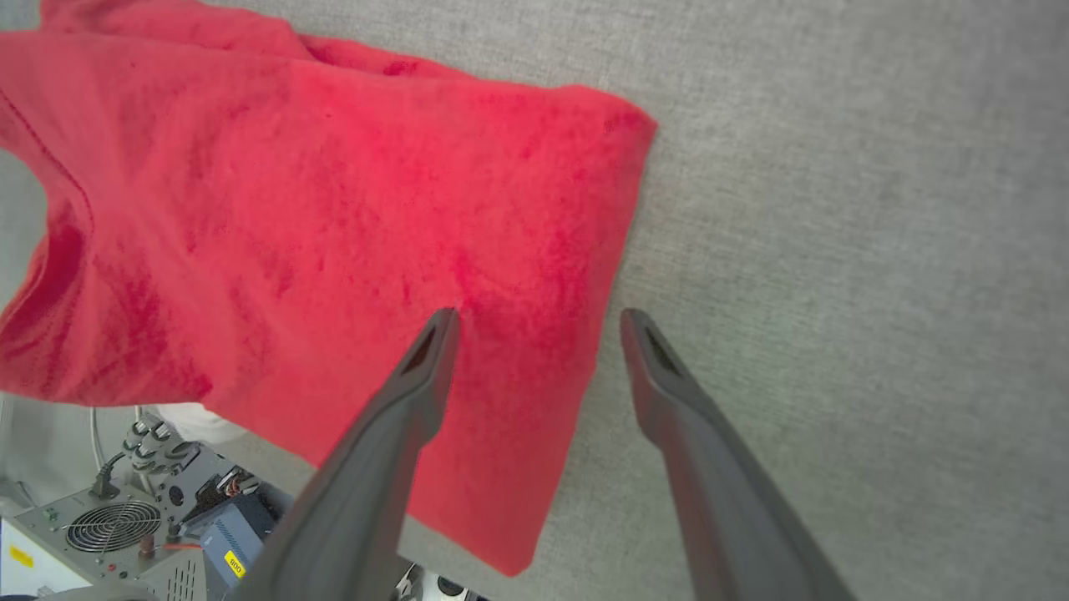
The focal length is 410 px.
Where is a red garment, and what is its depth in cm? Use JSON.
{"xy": [310, 189], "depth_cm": 14.2}
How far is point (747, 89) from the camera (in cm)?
12.1
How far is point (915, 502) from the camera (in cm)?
11.9
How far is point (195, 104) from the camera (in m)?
0.137
